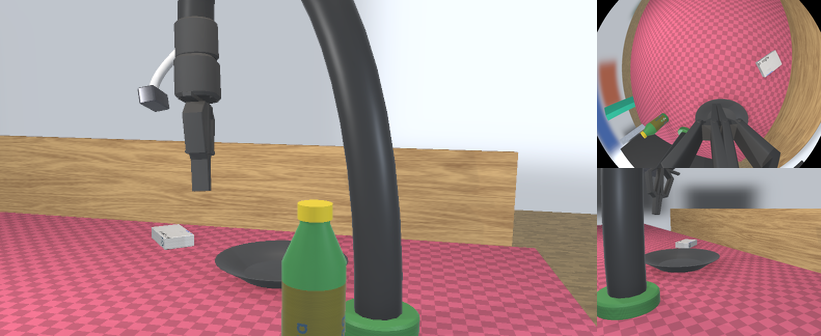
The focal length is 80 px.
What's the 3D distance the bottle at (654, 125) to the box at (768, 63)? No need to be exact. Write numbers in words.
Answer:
forty-eight centimetres
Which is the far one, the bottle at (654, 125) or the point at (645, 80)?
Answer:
the point at (645, 80)
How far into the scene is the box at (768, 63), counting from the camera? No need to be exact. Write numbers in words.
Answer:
seventeen centimetres
